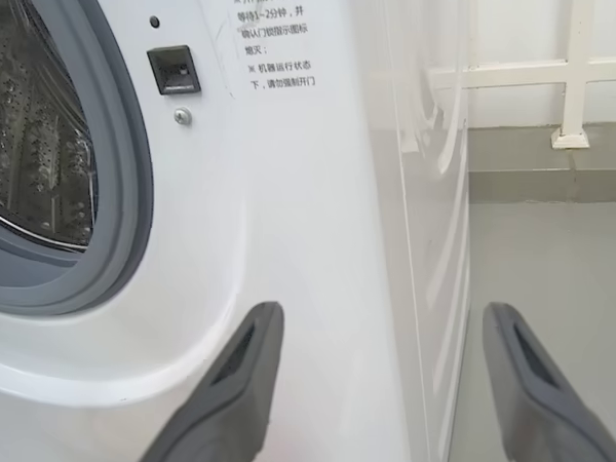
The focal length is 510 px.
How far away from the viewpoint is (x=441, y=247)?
1.288 feet

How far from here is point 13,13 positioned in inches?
24.42

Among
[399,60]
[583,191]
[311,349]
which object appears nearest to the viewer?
[399,60]

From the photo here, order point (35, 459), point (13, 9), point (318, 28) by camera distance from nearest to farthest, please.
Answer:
1. point (318, 28)
2. point (35, 459)
3. point (13, 9)

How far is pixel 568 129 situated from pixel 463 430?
0.652 metres

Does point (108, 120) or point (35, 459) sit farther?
point (35, 459)

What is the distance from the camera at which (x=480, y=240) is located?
86.4 centimetres

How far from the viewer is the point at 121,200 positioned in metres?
0.296

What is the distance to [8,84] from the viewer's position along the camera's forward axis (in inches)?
24.68

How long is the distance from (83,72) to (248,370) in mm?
225

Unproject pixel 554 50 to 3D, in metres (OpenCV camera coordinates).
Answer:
(0.470, -0.346, 0.917)

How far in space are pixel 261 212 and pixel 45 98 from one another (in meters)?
0.529

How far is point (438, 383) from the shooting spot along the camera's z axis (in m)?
0.403

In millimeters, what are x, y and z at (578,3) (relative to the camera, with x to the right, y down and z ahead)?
(462, -392, 815)

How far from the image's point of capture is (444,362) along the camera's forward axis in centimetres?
42.6

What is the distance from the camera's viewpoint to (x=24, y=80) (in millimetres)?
638

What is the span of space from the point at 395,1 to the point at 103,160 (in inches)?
6.78

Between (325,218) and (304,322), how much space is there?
0.233ft

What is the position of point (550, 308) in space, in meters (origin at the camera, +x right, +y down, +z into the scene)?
(0.348, 0.113, 0.691)

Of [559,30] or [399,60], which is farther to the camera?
[559,30]

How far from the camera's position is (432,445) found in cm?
37.3

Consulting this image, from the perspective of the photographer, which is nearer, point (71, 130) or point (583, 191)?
point (71, 130)

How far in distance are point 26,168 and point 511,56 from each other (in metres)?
0.841
